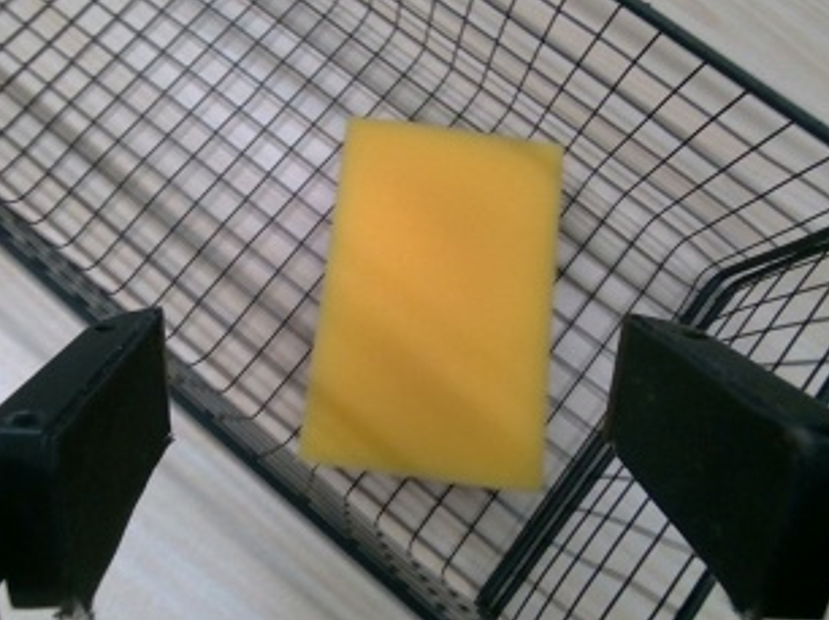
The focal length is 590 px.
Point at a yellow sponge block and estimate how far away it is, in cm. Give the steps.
Position in the image: (432, 337)
Edges: (419, 474), (465, 134)
Size in the image = √((465 - 419)² + (474 - 134)²) = 343 px
True size ≈ 10.4 cm
Distance from the camera = focal length × true size / size in the image = 590 × 10.4 / 343 = 17.9 cm
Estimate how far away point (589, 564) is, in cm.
17.4
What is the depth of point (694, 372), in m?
0.076
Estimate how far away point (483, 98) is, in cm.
22.4
